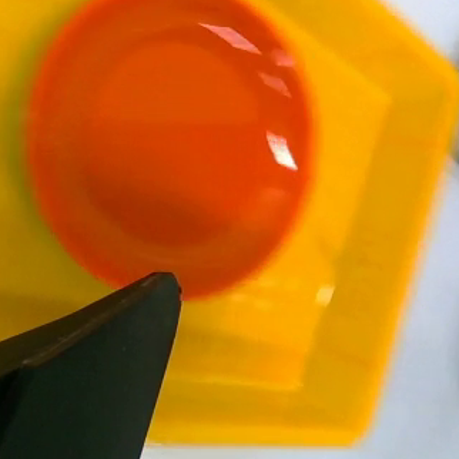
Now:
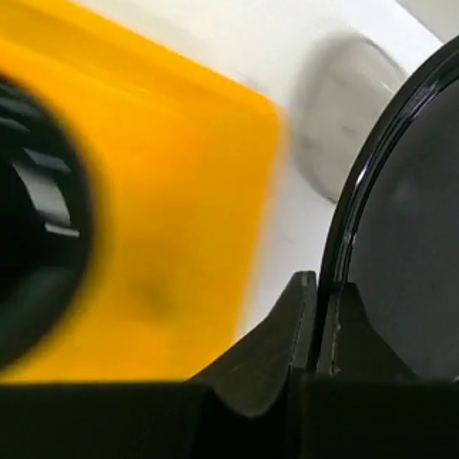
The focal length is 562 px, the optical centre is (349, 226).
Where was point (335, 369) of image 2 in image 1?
on the gripper
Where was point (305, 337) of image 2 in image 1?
on the gripper
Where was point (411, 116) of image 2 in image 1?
moved
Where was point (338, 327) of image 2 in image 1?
on the gripper
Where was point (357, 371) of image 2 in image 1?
on the gripper
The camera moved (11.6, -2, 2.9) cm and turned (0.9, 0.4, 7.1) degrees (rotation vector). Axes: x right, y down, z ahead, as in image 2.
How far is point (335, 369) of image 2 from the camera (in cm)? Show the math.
Same point in image 1: it moves with the camera, so can't triangulate
Depth ≈ 8.3 cm
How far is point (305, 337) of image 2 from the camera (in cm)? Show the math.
Same point in image 1: it moves with the camera, so can't triangulate
Depth ≈ 9.9 cm
